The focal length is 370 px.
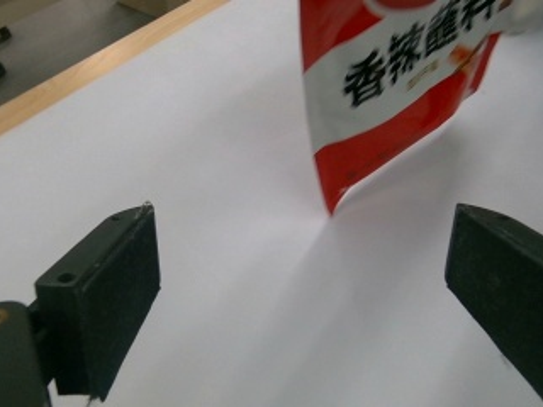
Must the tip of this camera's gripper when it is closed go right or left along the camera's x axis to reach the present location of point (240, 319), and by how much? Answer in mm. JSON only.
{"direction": "left", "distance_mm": 26}

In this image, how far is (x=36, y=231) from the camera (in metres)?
0.28

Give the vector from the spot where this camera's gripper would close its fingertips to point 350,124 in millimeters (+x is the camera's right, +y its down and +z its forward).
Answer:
(37, -52, 93)

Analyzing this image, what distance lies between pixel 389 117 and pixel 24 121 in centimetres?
37.9

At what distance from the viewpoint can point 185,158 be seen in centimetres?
31.0

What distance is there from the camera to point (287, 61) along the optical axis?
38.7 centimetres

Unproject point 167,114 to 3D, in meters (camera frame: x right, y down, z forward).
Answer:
(-0.100, -0.085, 0.349)

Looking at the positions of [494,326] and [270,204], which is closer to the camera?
[494,326]

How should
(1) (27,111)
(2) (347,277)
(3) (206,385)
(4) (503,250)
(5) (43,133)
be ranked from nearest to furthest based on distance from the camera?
(4) (503,250), (3) (206,385), (2) (347,277), (5) (43,133), (1) (27,111)

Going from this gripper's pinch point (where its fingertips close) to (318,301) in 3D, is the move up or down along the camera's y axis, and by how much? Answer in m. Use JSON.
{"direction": "down", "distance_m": 0.052}

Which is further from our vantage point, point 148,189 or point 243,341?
point 148,189

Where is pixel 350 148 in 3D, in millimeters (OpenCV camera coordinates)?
(47, -33, 222)

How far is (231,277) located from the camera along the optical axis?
0.790 feet

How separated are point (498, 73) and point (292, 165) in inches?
8.70

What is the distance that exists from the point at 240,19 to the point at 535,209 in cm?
37.4

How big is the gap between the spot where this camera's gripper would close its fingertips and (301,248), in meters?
0.14

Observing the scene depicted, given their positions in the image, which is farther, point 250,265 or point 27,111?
point 27,111

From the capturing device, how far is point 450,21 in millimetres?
194

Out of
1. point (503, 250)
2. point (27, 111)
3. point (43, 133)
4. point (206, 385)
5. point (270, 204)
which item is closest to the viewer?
point (503, 250)

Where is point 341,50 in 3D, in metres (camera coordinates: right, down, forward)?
(0.032, -0.070, 0.169)

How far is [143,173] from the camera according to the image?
304mm

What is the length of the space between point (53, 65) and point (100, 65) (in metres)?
1.40

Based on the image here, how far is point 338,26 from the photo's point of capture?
15.9 cm

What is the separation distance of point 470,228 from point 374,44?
4.72 inches

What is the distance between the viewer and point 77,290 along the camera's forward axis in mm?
62

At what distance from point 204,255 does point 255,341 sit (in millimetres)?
70

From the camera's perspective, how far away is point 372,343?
0.21m
